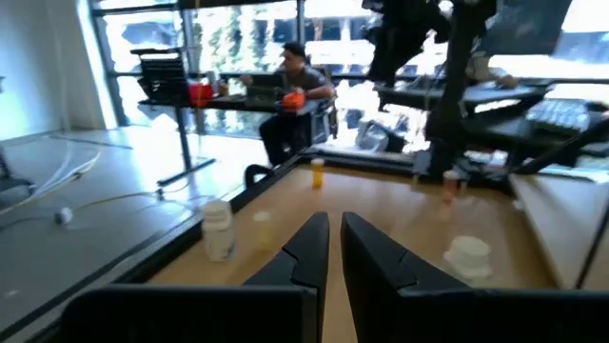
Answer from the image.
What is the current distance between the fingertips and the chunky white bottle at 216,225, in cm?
37.4 centimeters
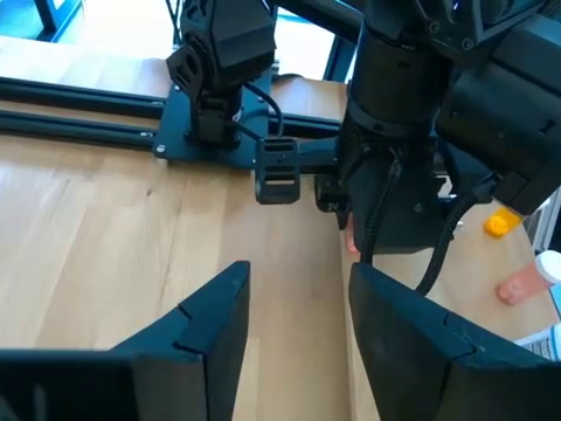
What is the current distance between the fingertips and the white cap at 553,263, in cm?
29.0 centimeters
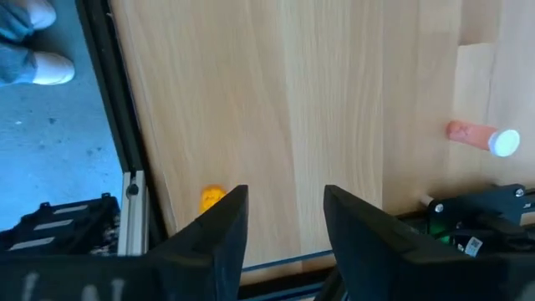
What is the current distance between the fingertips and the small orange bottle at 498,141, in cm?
25.7 centimeters
